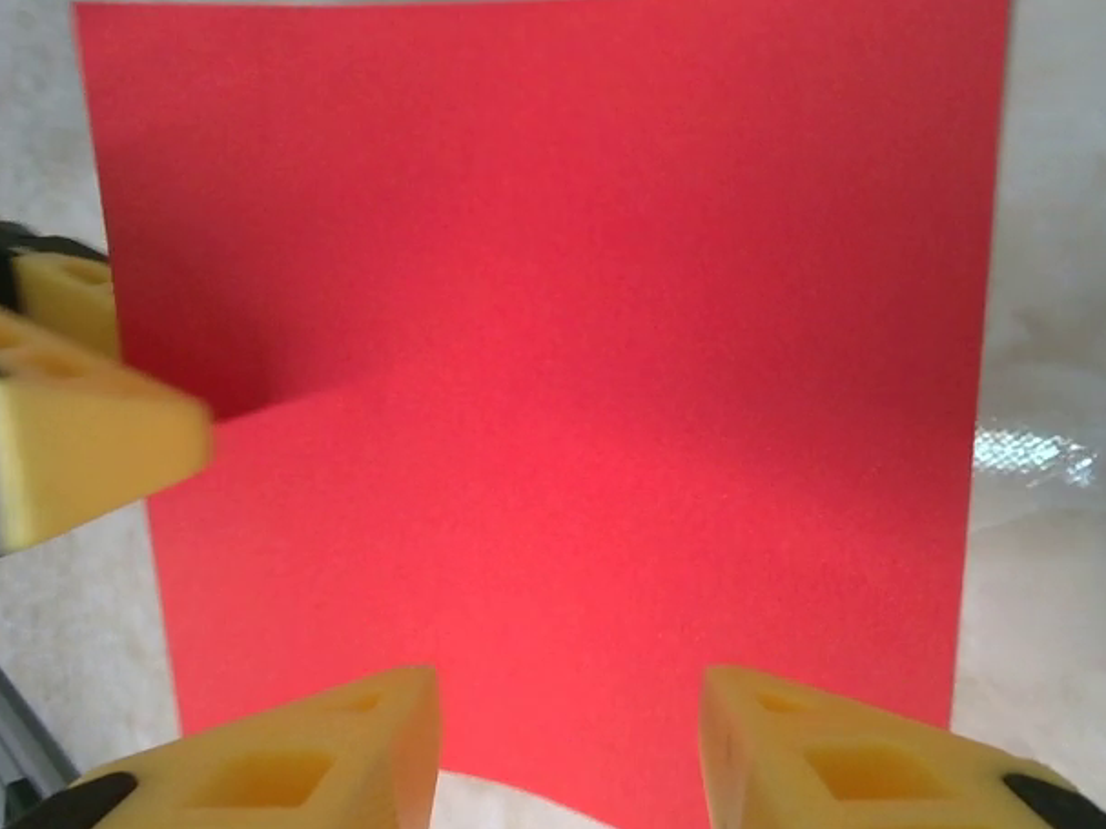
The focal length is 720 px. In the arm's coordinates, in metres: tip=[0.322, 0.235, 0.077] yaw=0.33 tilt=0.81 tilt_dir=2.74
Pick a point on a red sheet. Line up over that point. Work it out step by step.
Red sheet: pixel (573, 307)
Going straight down, the gripper lands at: (771, 614)
Error right in the picture ~ -0.042 m
Error up in the picture ~ 0.067 m
Picture right, in the arm's axes = (cos(yaw), sin(yaw)) = (cos(0.33), sin(0.33)) = (0.946, 0.324)
Picture up, in the arm's axes = (-sin(yaw), cos(yaw)) = (-0.324, 0.946)
Move = error right * picture right + error up * picture up = -0.042 * (0.946, 0.324) + 0.067 * (-0.324, 0.946) = (-0.061, 0.050) m
New position = tip + move = (0.322, 0.235) + (-0.061, 0.050) = (0.261, 0.285) m
Length of the move = sqrt((-0.061)**2 + 0.050**2) = 0.079 m
Already lined up (within 0.02 m)? 0.079 >= 0.02, so no
